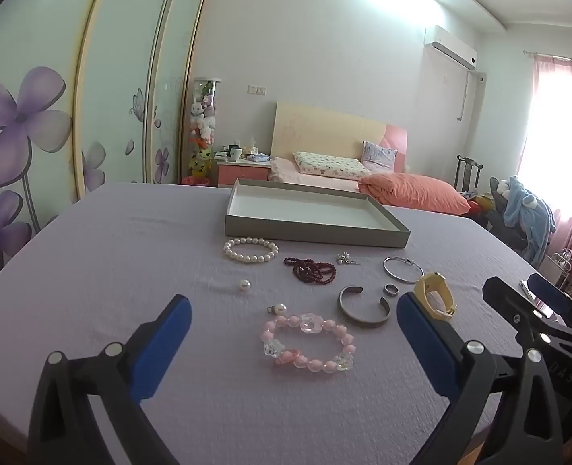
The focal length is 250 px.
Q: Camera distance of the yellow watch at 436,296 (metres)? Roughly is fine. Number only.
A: 0.31
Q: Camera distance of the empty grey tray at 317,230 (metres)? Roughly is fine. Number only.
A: 0.39
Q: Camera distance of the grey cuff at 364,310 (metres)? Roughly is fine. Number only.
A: 0.27
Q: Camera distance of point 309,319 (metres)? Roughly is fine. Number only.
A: 0.25
